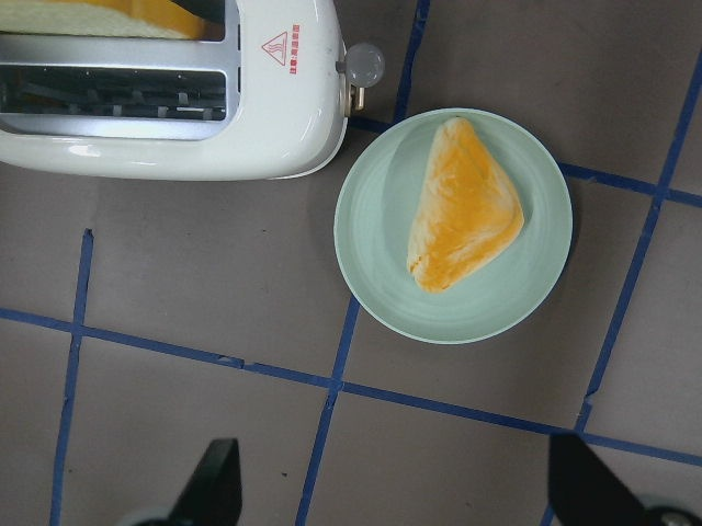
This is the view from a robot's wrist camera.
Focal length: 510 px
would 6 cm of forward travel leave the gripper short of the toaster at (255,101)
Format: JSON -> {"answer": true}
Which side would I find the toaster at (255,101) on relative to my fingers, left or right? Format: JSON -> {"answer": "left"}
